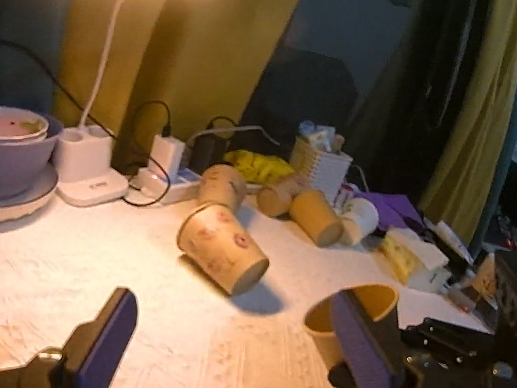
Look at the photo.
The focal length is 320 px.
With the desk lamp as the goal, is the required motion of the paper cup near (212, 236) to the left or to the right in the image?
left
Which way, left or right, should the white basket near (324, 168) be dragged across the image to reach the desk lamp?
left
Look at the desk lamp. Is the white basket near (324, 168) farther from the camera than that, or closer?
farther
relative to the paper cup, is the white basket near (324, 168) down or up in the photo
up
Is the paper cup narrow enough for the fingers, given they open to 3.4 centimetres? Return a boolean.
false
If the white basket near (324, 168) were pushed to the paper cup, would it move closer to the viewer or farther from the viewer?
closer
